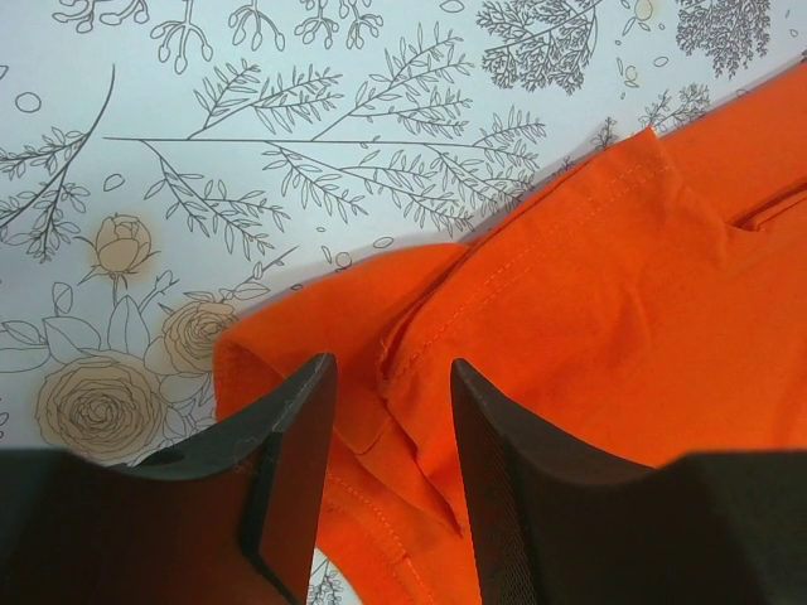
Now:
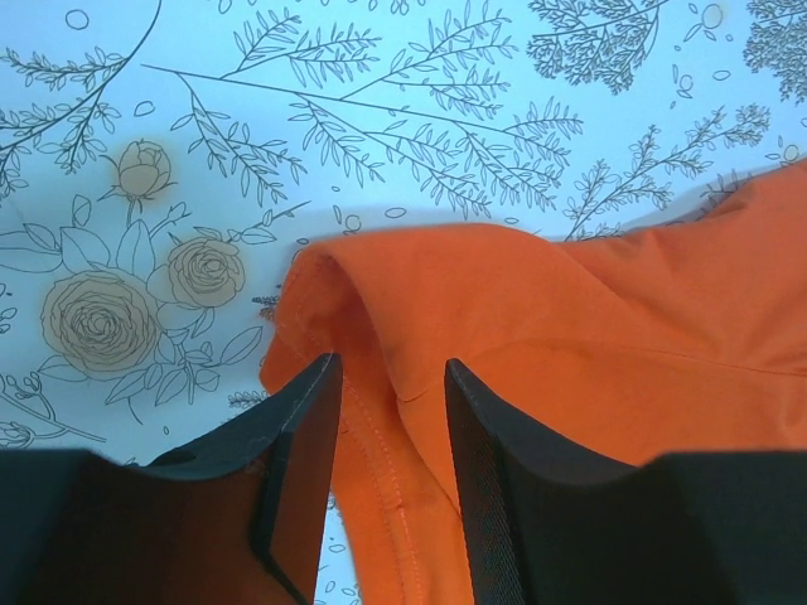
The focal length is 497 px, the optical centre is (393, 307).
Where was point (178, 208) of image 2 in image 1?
[164, 277]
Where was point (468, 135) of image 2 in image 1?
[440, 155]
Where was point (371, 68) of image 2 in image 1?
[336, 105]
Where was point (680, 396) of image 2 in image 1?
[676, 367]
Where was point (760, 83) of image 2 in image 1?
[696, 64]
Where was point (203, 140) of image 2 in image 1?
[180, 204]
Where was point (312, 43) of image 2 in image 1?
[274, 90]
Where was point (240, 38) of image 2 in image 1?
[201, 95]
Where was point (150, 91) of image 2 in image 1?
[117, 163]
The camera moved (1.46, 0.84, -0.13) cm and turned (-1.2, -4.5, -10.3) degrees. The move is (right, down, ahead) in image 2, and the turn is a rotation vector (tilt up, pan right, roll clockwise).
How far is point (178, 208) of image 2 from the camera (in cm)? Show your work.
Match in image 1: (164, 277)
Lens distortion: small
Corrected for the turn = (164, 277) rotated by (1.2, 4.5, 10.3) degrees = (219, 232)
Shift in x = 219 - 178 = 41 px
Pixels from centre = 219 - 393 = -174 px
Depth = (focal length * move right - pixels from centre * move ahead) / shift = (497 * 1.46 - (-174) * (-0.13)) / 41 = (725.62 - 22.62) / 41 = 703 / 41 = 17.1 cm
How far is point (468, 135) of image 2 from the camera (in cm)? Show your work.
Match in image 1: (440, 155)
Lens distortion: small
Corrected for the turn = (440, 155) rotated by (1.2, 4.5, 10.3) degrees = (508, 156)
Shift in x = 508 - 468 = 40 px
Pixels from centre = 508 - 393 = 115 px
Depth = (focal length * move right - pixels from centre * move ahead) / shift = (497 * 1.46 - 115 * (-0.13)) / 40 = (725.62 - (-14.95)) / 40 = 740.57 / 40 = 18.5 cm
